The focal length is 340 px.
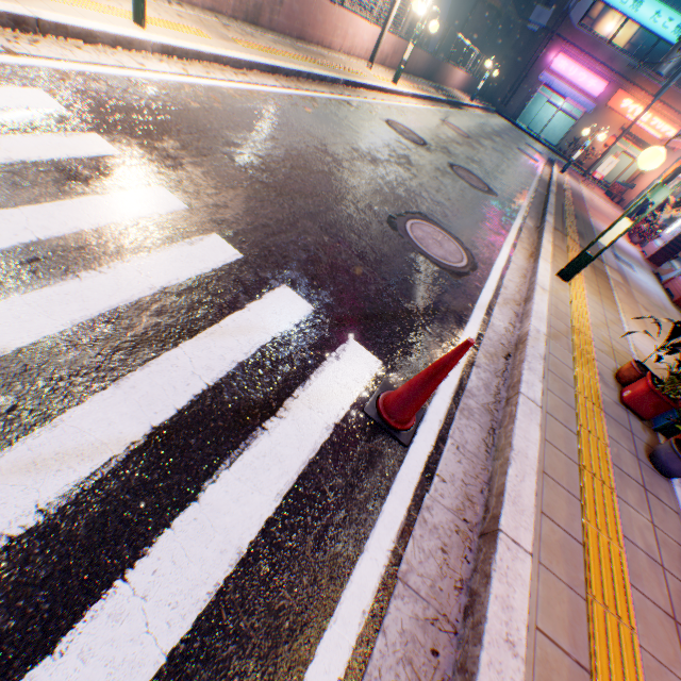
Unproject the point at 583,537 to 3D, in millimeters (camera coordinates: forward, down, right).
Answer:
(2229, 1292, 1591)

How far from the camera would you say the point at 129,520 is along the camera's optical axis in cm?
146

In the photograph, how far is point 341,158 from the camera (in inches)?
218

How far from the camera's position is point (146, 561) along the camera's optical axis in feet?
4.61

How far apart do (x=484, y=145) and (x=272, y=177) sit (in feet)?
43.6

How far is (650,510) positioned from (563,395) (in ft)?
3.47

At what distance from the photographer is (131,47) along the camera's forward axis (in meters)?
4.49

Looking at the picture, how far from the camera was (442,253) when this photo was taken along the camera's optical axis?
4.80 meters

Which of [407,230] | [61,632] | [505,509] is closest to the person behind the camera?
[61,632]

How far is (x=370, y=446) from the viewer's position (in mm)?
2234

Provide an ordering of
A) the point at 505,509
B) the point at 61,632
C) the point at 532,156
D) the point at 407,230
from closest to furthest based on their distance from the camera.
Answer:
the point at 61,632 → the point at 505,509 → the point at 407,230 → the point at 532,156

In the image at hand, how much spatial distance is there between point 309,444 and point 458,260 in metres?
3.85

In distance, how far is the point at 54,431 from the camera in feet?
5.10

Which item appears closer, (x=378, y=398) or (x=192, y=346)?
(x=192, y=346)

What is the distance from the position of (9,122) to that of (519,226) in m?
8.45

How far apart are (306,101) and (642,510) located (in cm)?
795

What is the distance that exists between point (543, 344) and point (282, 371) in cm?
308

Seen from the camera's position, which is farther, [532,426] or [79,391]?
[532,426]

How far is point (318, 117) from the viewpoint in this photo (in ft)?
21.1

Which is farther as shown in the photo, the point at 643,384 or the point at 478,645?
the point at 643,384

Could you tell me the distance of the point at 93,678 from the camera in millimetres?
1158

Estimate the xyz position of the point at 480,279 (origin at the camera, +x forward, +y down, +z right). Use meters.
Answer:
(4.80, -0.86, 1.97)

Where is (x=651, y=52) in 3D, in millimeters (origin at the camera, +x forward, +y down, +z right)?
(25219, -21318, 23052)
